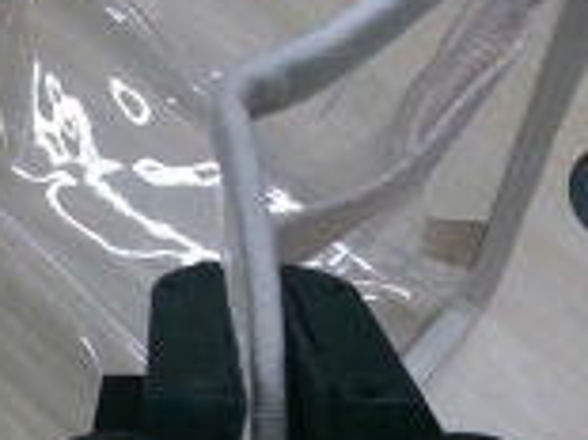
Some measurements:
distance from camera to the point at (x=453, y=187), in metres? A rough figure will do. 0.34
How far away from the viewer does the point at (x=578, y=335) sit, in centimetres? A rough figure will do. 32
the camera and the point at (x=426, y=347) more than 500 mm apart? nope
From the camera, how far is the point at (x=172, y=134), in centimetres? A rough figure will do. 32
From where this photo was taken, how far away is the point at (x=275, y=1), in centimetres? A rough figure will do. 36
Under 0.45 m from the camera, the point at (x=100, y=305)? yep
